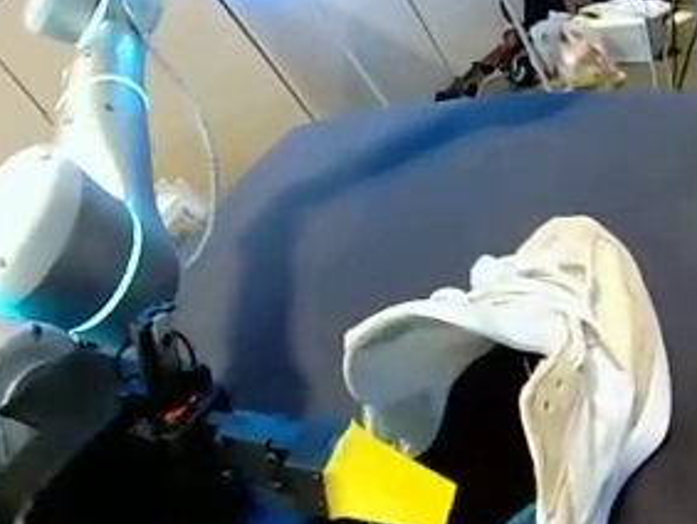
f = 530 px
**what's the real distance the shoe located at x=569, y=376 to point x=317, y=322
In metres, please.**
Estimated: 0.341 meters.

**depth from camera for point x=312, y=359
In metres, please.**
It's about 0.464 meters away.

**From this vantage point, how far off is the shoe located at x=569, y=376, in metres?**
Roughly 0.179 meters from the viewpoint.

